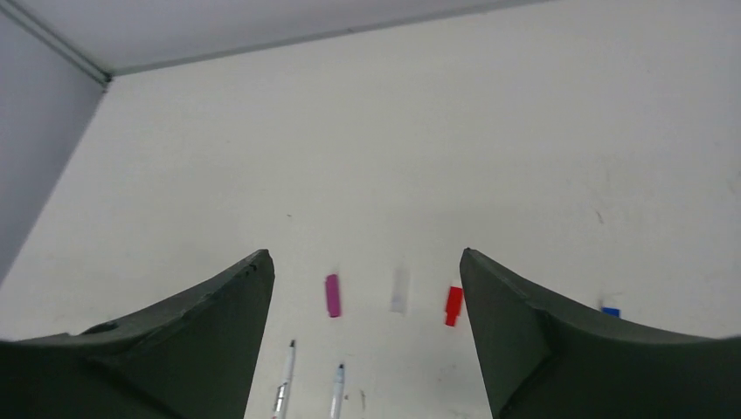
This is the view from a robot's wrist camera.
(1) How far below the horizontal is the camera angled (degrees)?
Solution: 58
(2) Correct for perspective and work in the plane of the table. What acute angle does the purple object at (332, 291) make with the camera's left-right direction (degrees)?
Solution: 88
